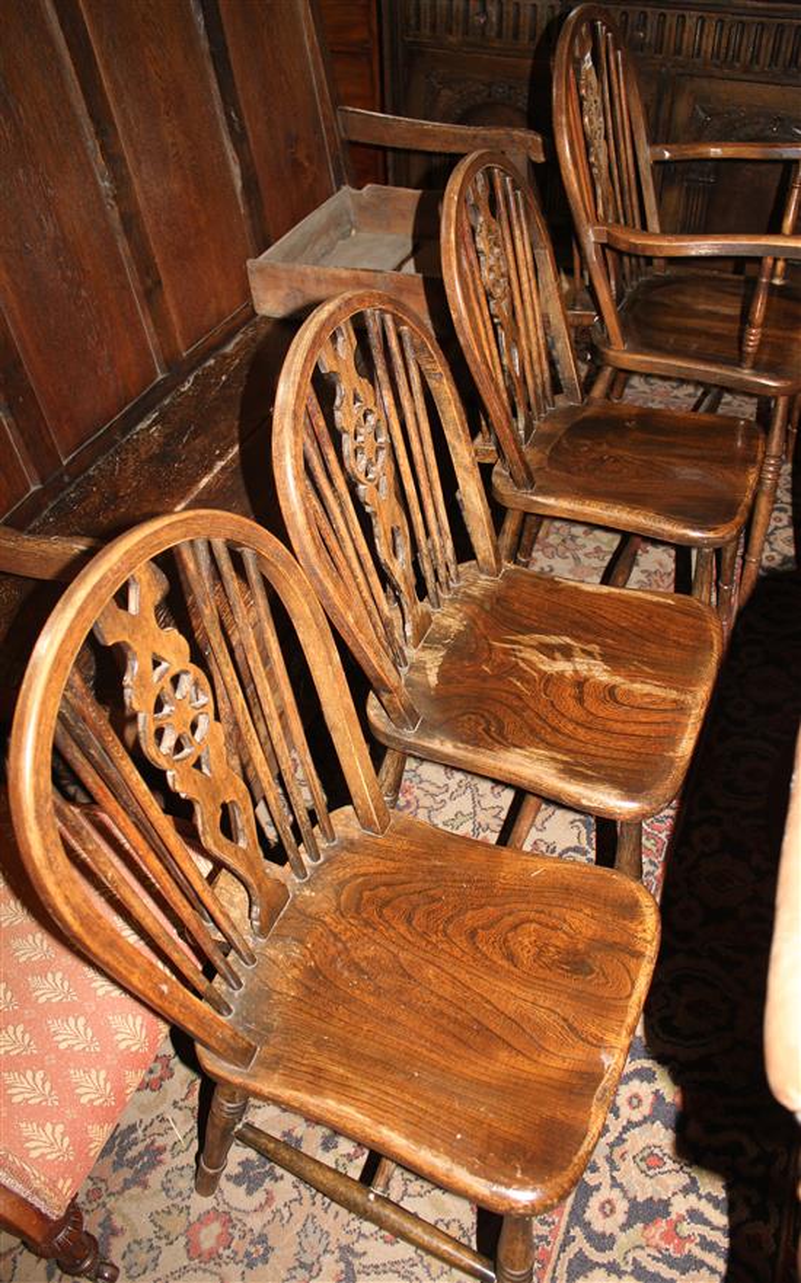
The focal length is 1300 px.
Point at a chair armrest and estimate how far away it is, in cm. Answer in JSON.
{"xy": [434, 134], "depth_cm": 239.7}
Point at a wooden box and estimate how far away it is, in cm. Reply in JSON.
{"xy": [356, 252], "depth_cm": 251.8}
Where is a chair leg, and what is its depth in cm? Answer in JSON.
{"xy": [765, 497], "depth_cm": 207.9}
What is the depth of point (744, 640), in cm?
215.5
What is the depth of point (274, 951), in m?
1.384
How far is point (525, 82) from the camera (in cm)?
267.1
